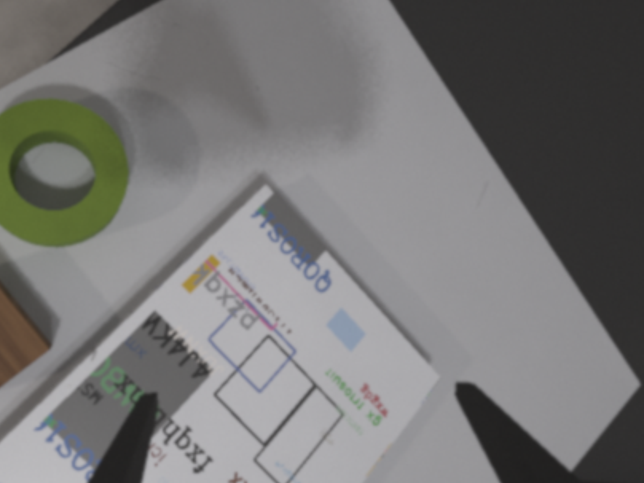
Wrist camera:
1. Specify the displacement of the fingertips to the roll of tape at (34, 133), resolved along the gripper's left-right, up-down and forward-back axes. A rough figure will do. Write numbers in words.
left by ninety-six millimetres, up by forty-five millimetres and forward by one hundred six millimetres
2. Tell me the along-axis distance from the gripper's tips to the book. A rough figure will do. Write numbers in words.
ninety-one millimetres
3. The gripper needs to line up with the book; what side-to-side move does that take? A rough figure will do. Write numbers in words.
left by nineteen millimetres
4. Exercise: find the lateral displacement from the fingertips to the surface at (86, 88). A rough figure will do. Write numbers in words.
left by eighty-four millimetres
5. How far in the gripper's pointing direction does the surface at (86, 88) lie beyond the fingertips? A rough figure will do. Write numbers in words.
one hundred thirty-nine millimetres
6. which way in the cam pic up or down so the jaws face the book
down
